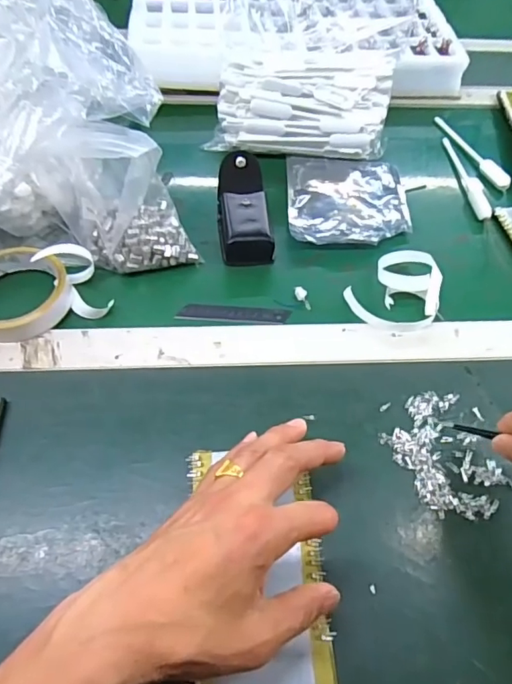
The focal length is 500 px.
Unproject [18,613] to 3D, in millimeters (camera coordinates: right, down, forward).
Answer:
(-143, 164, 304)

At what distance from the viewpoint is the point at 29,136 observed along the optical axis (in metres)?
0.33

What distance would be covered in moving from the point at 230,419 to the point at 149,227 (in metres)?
0.19

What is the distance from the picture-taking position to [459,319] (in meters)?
0.47

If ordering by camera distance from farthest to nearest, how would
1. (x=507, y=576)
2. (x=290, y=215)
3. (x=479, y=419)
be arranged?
1. (x=290, y=215)
2. (x=479, y=419)
3. (x=507, y=576)

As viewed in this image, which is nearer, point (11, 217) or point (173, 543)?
point (173, 543)

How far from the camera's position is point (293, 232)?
0.50 meters

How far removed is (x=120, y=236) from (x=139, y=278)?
4.2 cm

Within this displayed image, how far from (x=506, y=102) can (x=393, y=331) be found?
40.9 cm

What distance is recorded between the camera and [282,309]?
46.1cm

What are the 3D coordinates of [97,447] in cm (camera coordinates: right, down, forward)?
(-11.7, 7.8, 37.0)

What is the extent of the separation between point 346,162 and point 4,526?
47.5 cm

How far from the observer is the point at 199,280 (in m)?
0.48

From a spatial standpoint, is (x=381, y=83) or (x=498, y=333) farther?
(x=381, y=83)

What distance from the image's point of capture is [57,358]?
1.354 feet

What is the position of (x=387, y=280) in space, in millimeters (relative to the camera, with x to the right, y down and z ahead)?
(123, -58, 468)

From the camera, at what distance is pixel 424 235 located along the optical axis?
0.51 metres

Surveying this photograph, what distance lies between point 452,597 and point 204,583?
0.593 feet

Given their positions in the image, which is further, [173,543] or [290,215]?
[290,215]

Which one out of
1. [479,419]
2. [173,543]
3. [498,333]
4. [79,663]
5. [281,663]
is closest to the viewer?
[79,663]

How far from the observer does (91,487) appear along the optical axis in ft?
1.16

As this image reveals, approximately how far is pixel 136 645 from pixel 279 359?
24.0 centimetres

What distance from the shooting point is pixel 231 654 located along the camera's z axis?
0.782ft
